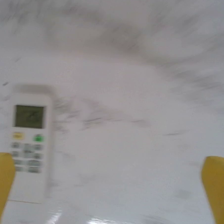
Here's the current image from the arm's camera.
| finger-to-white plastic remote control at <30, 144> gap | 0.164 meters. |
